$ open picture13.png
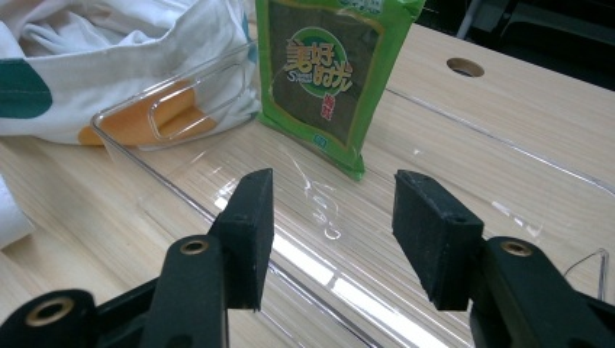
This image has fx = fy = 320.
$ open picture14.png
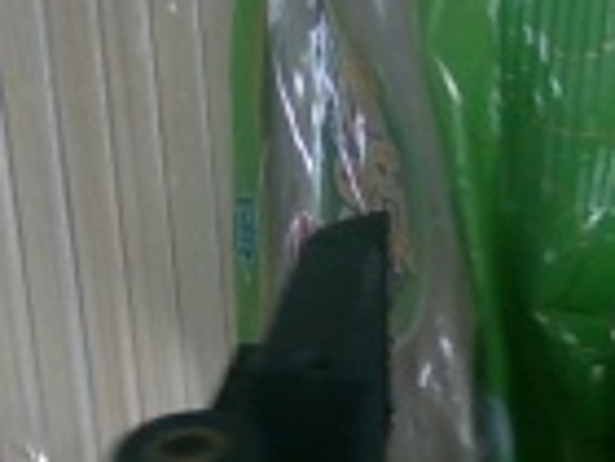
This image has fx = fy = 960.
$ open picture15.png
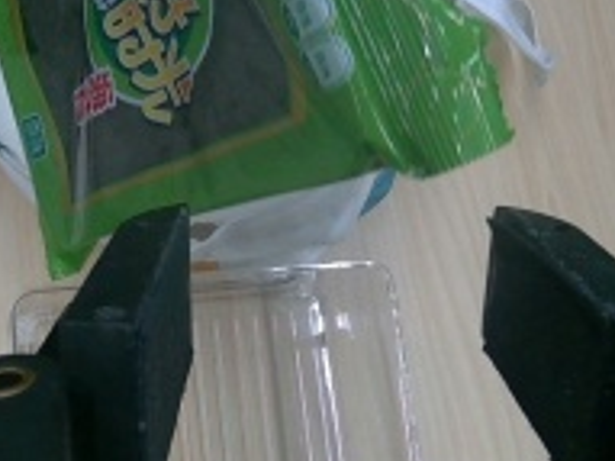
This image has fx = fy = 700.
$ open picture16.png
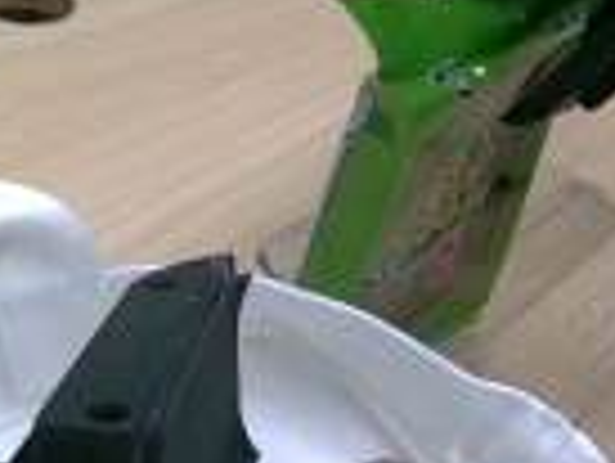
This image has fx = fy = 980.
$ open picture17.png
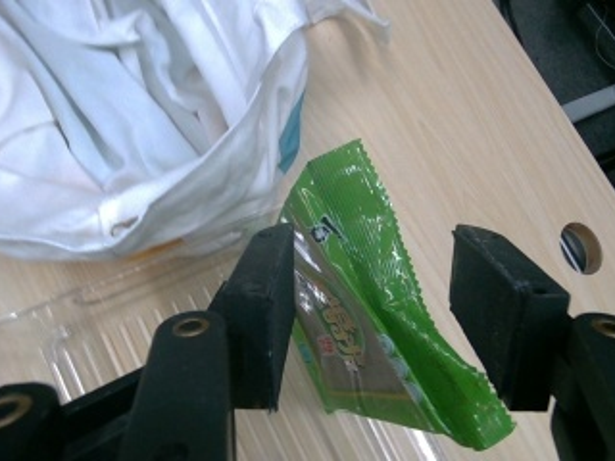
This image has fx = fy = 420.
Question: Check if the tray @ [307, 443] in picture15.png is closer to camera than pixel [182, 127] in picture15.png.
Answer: No

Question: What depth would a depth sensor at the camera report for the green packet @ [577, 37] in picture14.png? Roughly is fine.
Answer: 3 inches

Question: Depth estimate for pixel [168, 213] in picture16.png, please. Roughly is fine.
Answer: 15 inches

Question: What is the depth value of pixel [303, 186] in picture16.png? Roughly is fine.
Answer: 17 inches

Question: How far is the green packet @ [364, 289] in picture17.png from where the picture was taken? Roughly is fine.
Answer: 6 inches

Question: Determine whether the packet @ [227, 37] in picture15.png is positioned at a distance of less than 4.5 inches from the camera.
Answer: No

